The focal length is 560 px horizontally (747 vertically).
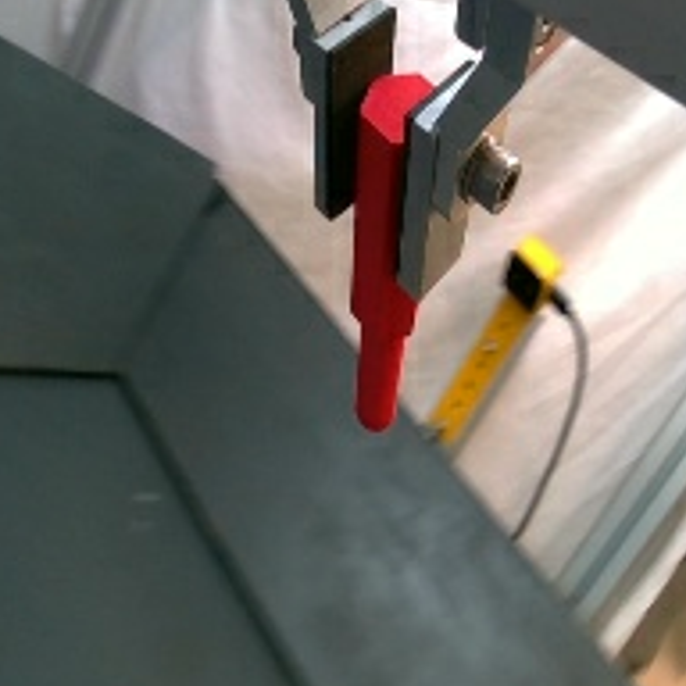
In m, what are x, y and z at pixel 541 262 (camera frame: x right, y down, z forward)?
(0.186, -0.057, 0.522)

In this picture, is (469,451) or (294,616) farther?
(469,451)

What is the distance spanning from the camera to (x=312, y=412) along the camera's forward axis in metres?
0.546

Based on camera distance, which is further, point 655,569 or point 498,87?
point 655,569

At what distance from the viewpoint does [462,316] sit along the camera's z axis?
605mm

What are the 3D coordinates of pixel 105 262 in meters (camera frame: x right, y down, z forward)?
(-0.228, -0.058, 0.538)

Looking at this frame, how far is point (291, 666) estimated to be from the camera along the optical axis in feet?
1.455

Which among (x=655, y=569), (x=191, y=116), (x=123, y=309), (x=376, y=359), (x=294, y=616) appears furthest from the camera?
(x=191, y=116)

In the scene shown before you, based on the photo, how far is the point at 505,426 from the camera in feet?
1.917

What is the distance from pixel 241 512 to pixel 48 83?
1.078 feet

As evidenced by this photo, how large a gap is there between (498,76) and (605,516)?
1.674 ft

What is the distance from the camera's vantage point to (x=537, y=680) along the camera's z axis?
44.5 cm

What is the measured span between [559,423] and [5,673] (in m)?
0.484

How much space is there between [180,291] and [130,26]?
0.481 m

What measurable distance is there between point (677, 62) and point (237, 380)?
521mm

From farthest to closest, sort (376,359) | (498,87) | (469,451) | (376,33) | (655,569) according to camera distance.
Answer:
(469,451) > (655,569) > (376,359) > (376,33) > (498,87)

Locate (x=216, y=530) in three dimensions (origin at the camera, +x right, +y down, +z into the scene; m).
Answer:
(-0.111, 0.123, 0.490)

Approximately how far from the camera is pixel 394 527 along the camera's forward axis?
49.7 cm

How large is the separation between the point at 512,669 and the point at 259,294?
0.365 metres

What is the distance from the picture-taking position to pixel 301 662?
0.443m

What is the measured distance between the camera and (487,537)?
49.7cm

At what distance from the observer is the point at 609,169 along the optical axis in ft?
1.869

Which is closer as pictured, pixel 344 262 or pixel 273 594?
pixel 273 594
